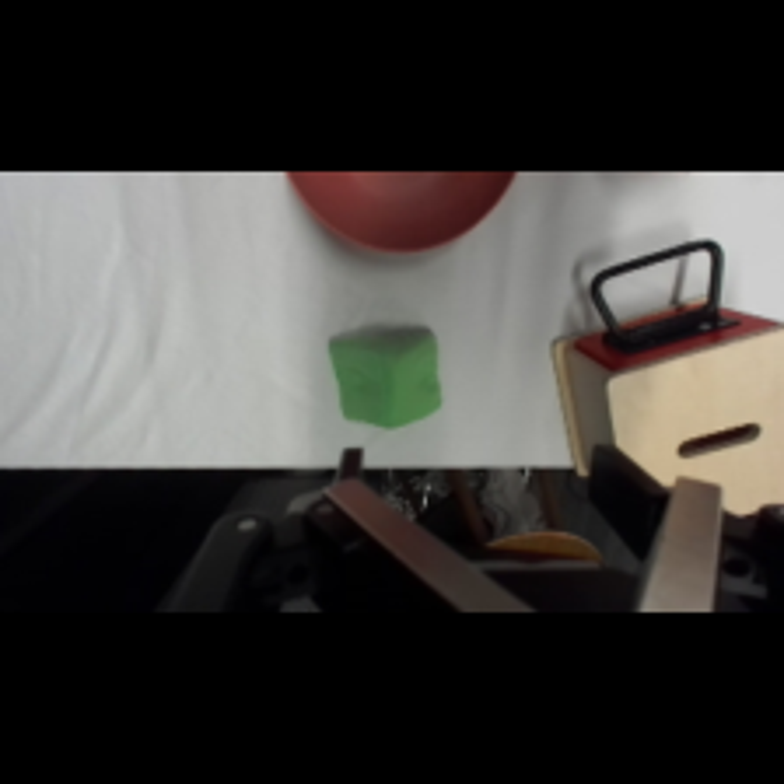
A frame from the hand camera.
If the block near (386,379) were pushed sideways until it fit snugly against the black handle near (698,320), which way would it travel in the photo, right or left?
right
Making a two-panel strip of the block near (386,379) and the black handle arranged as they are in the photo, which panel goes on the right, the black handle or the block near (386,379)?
the black handle
